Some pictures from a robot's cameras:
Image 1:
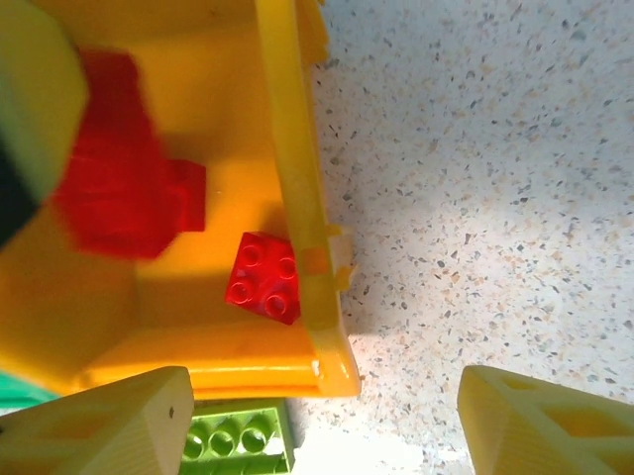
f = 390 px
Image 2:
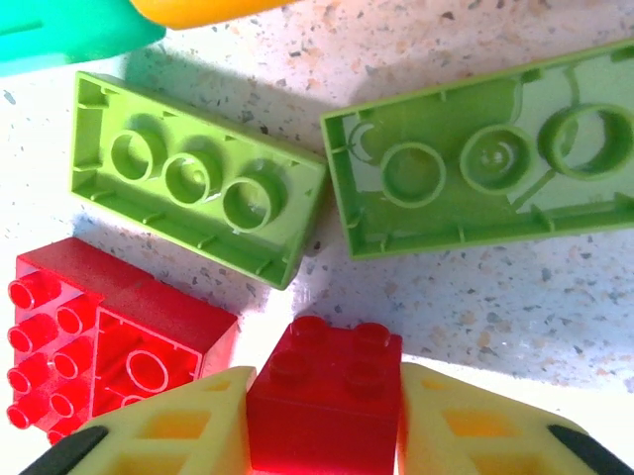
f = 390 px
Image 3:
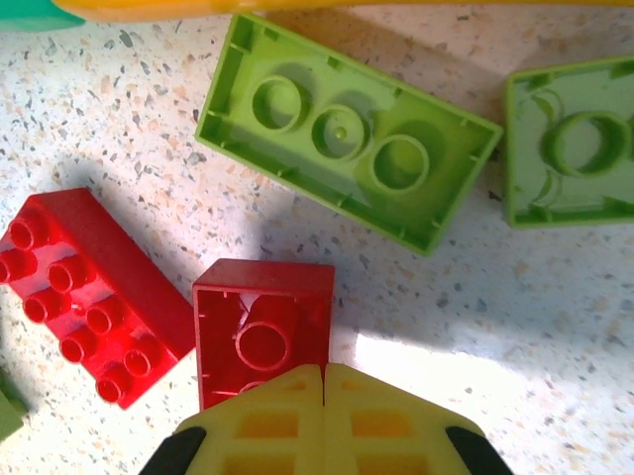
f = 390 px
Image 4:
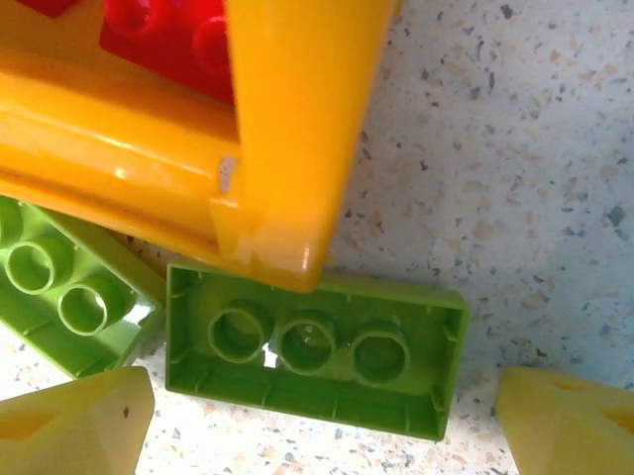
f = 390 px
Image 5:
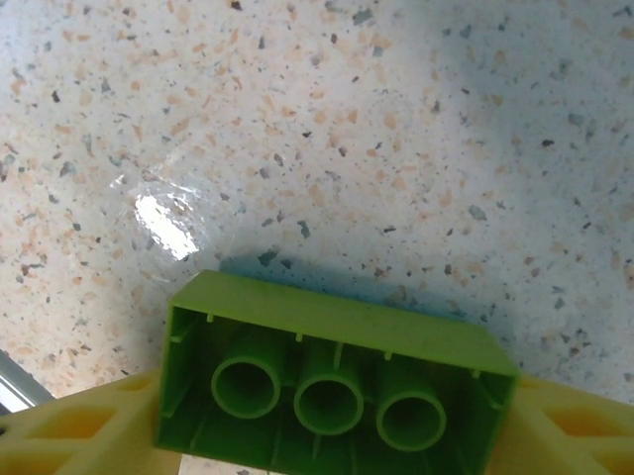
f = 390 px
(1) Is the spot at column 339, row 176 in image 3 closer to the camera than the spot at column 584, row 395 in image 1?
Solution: No
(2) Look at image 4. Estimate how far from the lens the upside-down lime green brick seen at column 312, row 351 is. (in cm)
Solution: 8.9 cm
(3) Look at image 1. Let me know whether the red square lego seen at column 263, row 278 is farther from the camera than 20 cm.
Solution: No
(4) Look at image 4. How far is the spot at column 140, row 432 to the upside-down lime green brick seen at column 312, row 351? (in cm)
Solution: 4.4 cm
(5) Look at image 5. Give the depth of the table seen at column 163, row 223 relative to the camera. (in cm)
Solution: 8.8 cm
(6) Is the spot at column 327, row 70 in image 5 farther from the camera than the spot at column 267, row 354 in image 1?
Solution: No
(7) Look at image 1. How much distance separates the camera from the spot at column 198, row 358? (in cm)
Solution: 15.0 cm
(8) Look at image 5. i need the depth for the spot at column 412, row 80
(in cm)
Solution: 7.9 cm
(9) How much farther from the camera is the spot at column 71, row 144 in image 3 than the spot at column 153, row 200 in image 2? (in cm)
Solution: 2.2 cm
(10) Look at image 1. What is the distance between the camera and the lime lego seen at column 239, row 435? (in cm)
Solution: 18.2 cm
